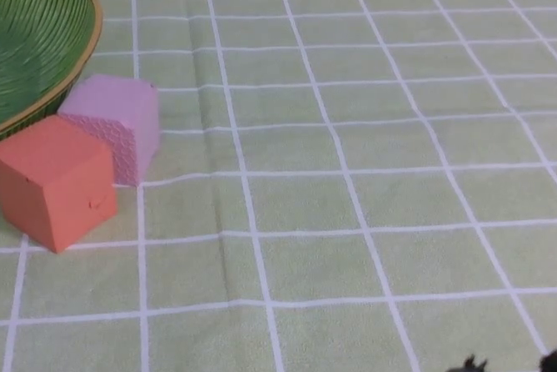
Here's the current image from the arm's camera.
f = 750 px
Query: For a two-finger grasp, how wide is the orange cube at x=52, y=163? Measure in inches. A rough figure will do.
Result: 2
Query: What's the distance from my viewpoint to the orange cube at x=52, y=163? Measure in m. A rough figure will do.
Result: 0.32
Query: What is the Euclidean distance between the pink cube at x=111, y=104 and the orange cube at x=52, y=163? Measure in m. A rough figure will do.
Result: 0.05
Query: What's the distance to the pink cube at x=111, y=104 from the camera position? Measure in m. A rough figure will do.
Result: 0.35
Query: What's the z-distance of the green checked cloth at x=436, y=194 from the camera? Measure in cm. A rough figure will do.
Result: 37
